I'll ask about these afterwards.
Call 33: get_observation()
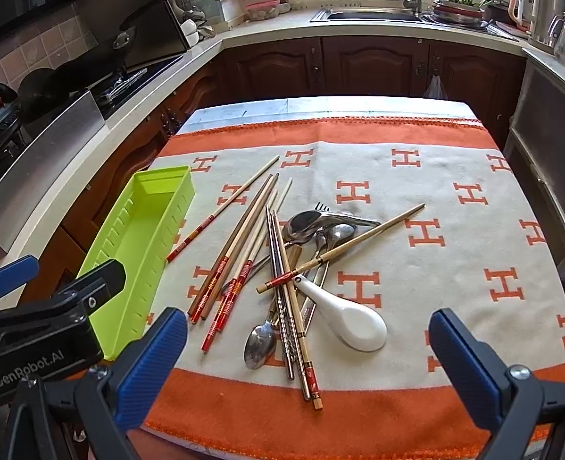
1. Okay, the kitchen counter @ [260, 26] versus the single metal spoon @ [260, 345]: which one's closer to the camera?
The single metal spoon is nearer the lens.
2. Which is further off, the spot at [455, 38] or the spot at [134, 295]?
It would be the spot at [455, 38].
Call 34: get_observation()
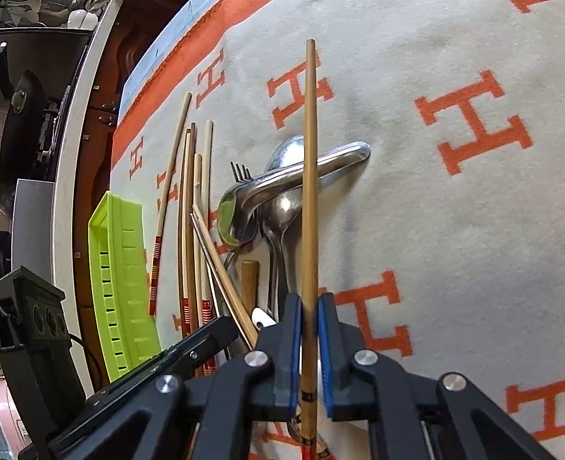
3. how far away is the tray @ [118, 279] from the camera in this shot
It's roughly 27.3 cm from the lens.
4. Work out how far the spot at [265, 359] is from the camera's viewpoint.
I'd estimate 7.5 cm.
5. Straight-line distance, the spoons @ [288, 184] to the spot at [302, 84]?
Around 7.3 cm, point to point.
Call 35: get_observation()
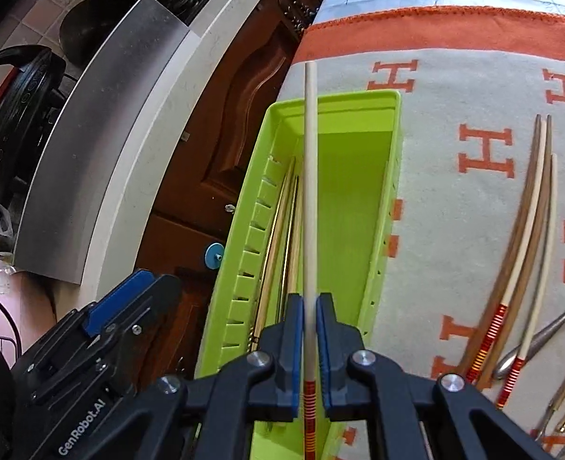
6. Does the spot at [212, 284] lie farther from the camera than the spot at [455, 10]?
Yes.
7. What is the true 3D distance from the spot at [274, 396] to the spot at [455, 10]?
Somewhere around 38.2 cm.
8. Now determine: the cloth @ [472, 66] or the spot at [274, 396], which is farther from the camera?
I'd go with the cloth @ [472, 66].
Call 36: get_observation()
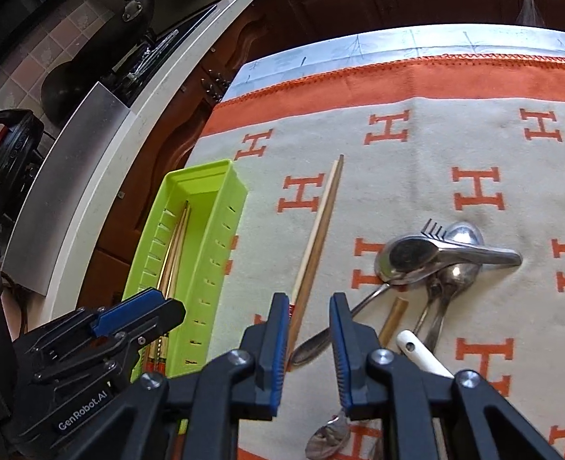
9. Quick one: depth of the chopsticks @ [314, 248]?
Depth: 25.6 cm.
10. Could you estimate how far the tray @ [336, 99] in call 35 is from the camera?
About 21.0 cm.
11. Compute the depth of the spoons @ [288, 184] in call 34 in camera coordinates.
Maybe 15.5 cm.
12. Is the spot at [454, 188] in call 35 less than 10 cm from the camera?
No.
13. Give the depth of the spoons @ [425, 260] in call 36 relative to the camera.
18.5 cm, roughly.
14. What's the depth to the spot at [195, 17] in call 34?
Roughly 30.3 cm from the viewpoint.
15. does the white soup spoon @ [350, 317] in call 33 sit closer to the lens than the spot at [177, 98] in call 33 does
Yes.
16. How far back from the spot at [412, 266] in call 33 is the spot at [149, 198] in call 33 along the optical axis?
Depth difference is 16.0 cm.
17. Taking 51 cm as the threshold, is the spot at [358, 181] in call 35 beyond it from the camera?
No.
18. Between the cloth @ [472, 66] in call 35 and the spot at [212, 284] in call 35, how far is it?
It comes to 41.2 cm.
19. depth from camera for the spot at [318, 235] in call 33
It's 34.1 cm away.
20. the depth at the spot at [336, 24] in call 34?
Around 15.8 cm.
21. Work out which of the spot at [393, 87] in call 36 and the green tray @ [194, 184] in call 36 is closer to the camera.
It looks like the spot at [393, 87] in call 36 is nearer.
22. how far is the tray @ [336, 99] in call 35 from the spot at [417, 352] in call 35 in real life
Around 19.8 cm.
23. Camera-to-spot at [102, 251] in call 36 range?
It's roughly 39.2 cm from the lens.
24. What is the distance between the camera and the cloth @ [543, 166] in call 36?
I'd say 17.8 cm.
